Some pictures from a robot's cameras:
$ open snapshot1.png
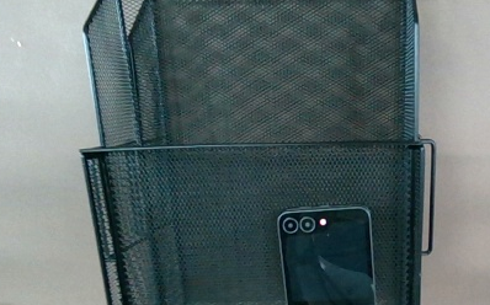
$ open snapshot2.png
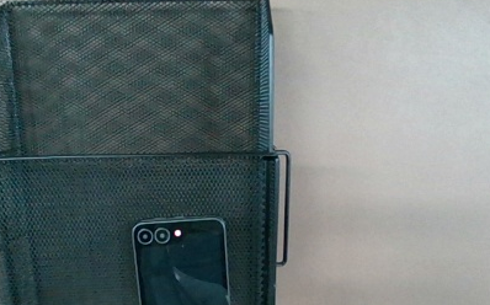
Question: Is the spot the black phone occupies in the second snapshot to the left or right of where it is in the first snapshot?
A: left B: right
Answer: A

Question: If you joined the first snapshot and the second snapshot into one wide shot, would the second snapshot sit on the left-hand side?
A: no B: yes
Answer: A

